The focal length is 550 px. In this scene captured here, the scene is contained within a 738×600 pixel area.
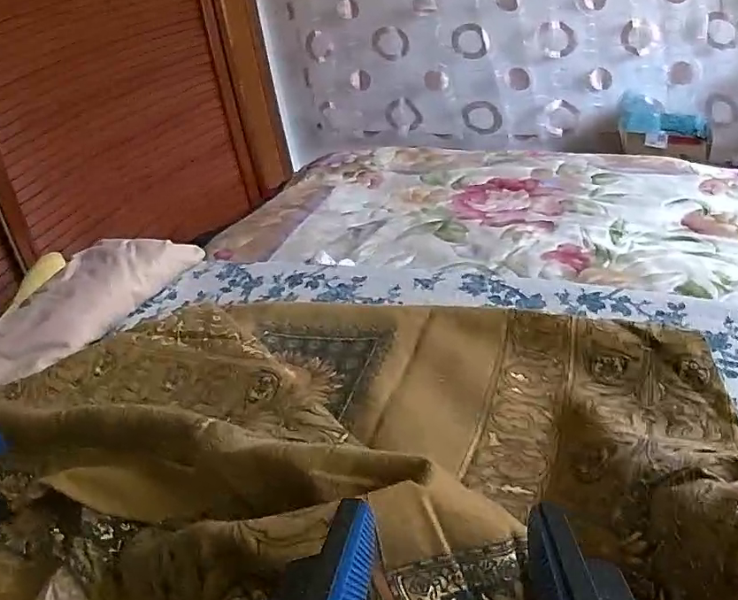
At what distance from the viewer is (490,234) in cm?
108.4

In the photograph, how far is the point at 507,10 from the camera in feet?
5.773

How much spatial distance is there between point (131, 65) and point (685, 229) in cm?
121.6

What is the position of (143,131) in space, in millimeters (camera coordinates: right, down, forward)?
(-502, -380, 1097)

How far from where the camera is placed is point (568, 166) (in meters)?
1.324

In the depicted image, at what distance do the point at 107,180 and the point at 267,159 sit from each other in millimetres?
558

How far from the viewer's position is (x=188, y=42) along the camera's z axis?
3.850 ft

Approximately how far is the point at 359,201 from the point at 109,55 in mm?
698

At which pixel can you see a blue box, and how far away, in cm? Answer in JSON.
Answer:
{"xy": [663, 126], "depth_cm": 162.6}

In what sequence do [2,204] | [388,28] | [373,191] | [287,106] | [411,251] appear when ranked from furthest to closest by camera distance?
1. [287,106]
2. [388,28]
3. [373,191]
4. [411,251]
5. [2,204]

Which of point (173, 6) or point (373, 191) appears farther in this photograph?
point (373, 191)

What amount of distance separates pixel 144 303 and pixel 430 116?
6.034 ft

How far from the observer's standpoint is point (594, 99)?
1817mm

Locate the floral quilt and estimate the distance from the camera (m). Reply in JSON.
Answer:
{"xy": [541, 218], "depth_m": 1.116}

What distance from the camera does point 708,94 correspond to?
159.7 cm

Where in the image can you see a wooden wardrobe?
(12, 42)

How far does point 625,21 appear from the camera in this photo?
1.608 m

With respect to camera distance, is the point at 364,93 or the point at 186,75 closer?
the point at 186,75

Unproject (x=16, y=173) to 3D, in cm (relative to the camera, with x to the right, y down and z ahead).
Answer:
(-64.3, -24.8, 82.2)

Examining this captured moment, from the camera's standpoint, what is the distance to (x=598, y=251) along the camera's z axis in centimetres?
95.7
